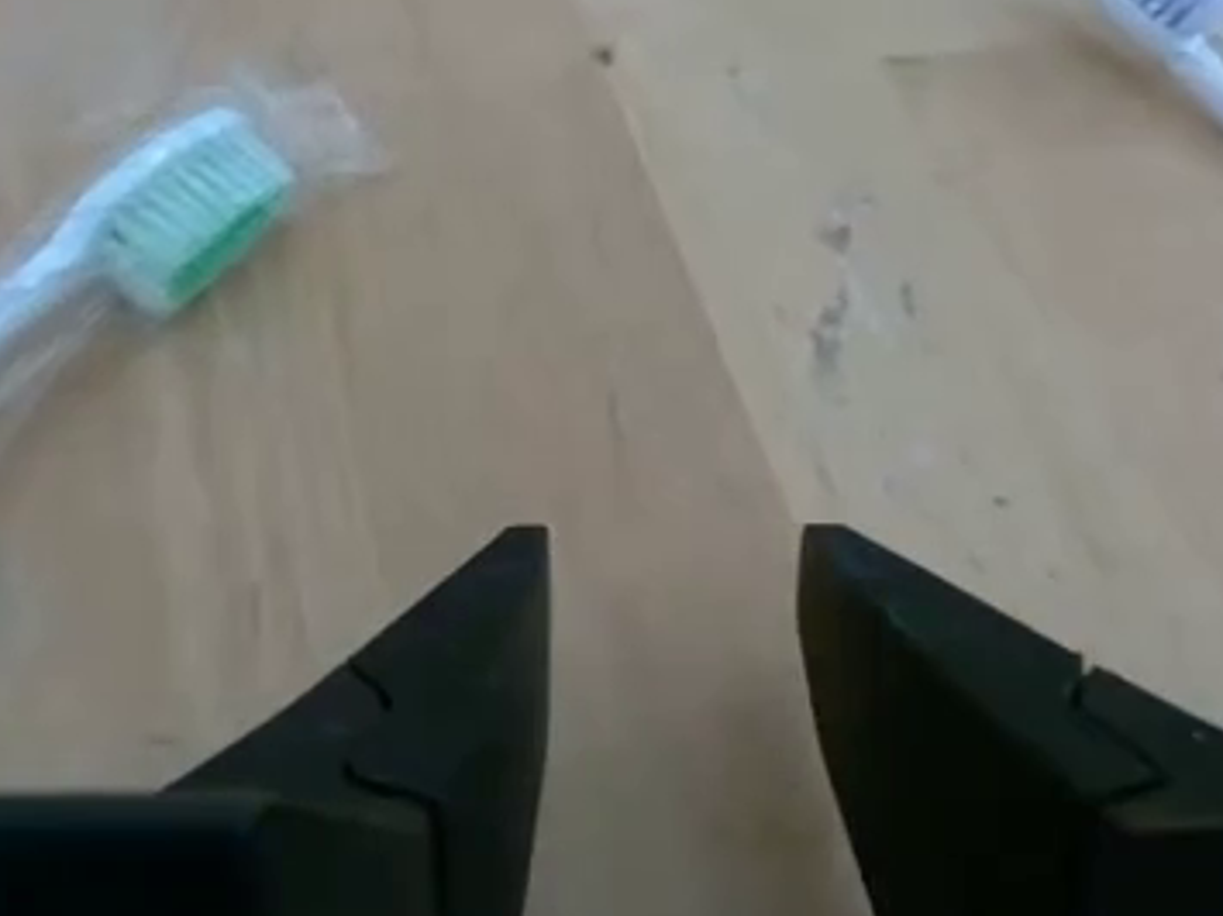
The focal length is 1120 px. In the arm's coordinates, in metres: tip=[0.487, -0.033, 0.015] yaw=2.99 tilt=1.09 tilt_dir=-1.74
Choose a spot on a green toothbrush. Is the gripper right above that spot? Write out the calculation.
Green toothbrush: pixel (187, 201)
Where the gripper would land: (660, 625)
Error right in the image ≈ -0.059 m
Error up in the image ≈ 0.050 m
Image right, in the arm's axes = (cos(yaw), sin(yaw)) = (cos(2.99), sin(2.99)) = (-0.989, 0.151)
Image up, in the arm's axes = (-sin(yaw), cos(yaw)) = (-0.151, -0.989)
Move = error right × image right + error up × image up = -0.059 × (-0.989, 0.151) + 0.050 × (-0.151, -0.989) = (0.051, -0.058) m
Target = tip + move = (0.487, -0.033) + (0.051, -0.058) = (0.538, -0.091) m
Distance to move = √(0.051² + (-0.058)²) = 0.077 m
Lined up (within 0.02 m)? 0.077 ≥ 0.02, so no
